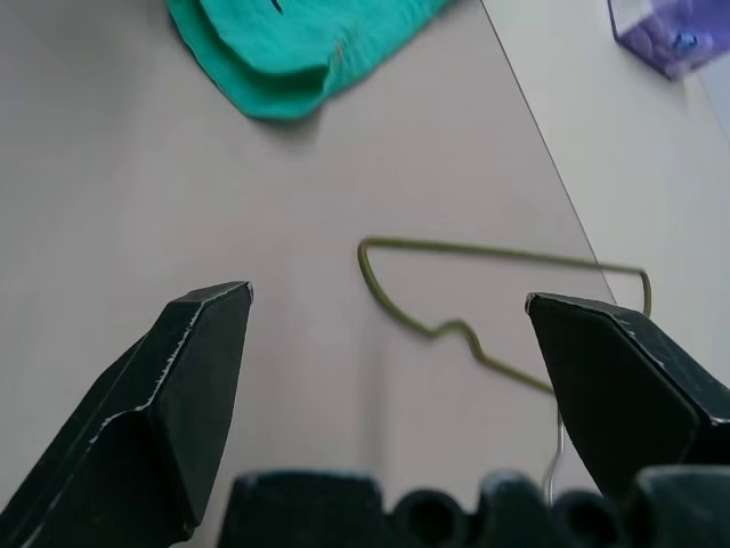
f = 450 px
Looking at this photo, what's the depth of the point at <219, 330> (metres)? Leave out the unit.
0.080

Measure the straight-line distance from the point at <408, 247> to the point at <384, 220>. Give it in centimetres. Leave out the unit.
1.8

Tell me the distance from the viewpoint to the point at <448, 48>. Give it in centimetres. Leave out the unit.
29.8

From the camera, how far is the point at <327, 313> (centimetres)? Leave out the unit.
19.3

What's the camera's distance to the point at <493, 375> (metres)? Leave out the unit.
0.235

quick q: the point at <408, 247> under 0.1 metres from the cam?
No.

